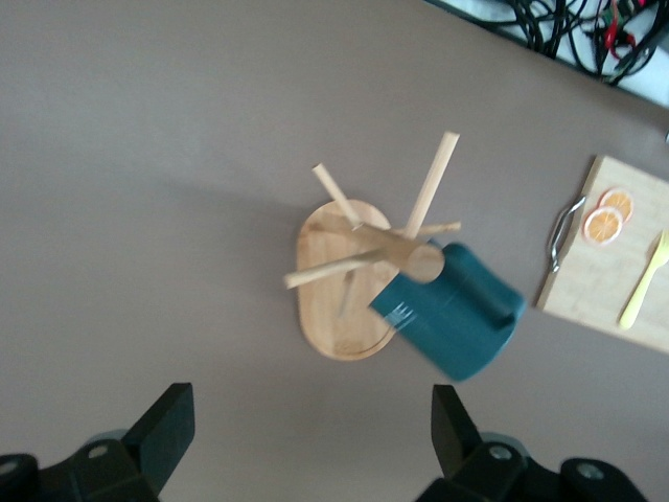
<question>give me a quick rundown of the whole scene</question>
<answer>A wooden stand with several pegs sits on a plain grey surface, with a dark teal item that has a fork print on it right beside it. To the right is a light wooden board with a metal handle, two citrus slices and a yellow utensil on it. Black gripper parts show along the bottom edge and a bundle of cables is in the top right corner.</answer>
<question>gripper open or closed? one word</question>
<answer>Open</answer>
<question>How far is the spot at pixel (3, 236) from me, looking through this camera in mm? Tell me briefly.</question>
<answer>Depth: 470 millimeters.</answer>
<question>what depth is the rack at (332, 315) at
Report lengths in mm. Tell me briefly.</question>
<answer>About 548 millimeters from the camera.</answer>
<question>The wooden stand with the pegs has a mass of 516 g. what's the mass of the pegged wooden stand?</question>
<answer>The pegged wooden stand has a mass of 516 g.</answer>
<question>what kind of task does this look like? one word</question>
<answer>Kitchen</answer>
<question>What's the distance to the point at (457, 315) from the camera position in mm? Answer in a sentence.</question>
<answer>I'd say 301 millimeters.</answer>
